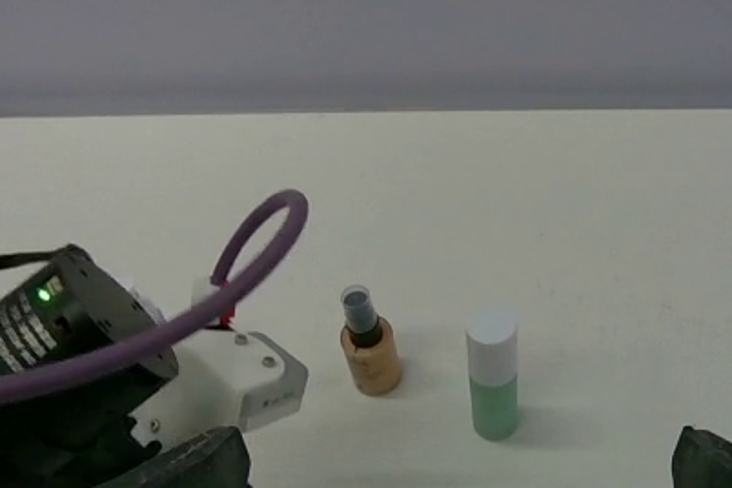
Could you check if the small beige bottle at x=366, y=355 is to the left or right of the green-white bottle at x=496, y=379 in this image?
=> left
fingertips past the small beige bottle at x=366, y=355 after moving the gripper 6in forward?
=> No
